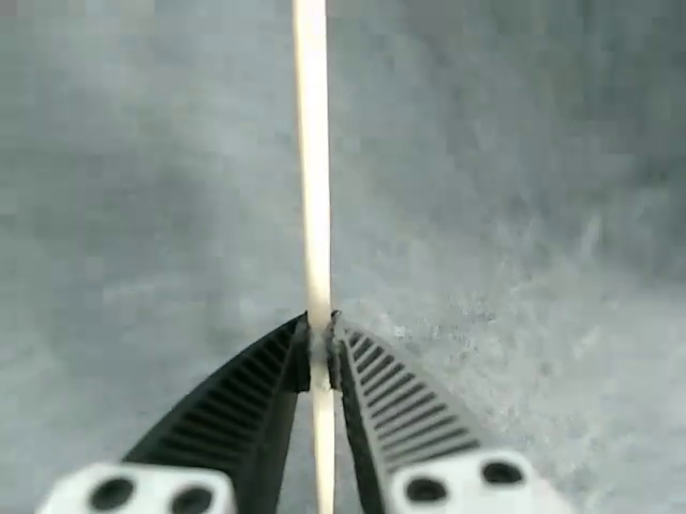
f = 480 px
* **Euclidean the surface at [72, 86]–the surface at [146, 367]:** 11.7 centimeters
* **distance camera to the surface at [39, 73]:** 17.8 centimeters
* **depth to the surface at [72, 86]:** 17.8 centimeters
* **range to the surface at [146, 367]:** 21.3 centimeters
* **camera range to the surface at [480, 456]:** 7.8 centimeters
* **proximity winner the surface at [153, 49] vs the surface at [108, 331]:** the surface at [153, 49]
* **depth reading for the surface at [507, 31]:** 15.3 centimeters
